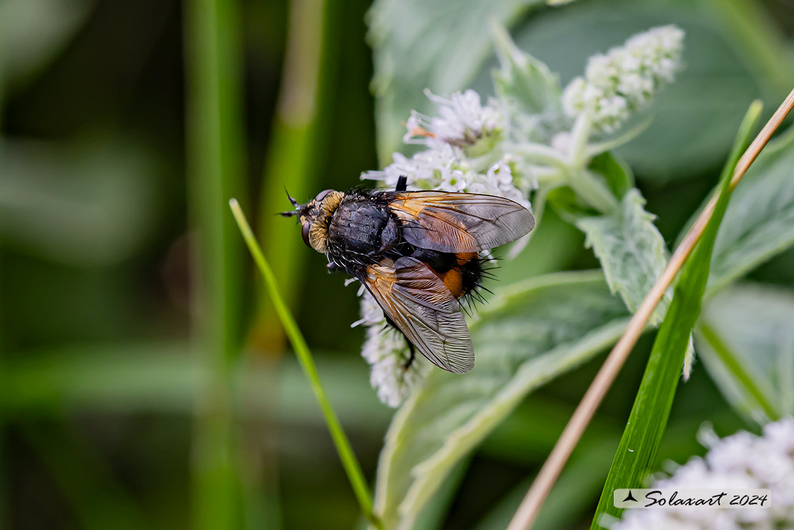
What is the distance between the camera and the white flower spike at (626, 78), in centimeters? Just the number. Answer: 6.8
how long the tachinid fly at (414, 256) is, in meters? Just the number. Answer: 0.015
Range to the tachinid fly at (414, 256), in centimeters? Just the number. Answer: 7.6
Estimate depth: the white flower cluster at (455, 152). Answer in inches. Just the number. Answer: 2.7
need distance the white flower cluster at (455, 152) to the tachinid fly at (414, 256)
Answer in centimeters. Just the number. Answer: 1.0
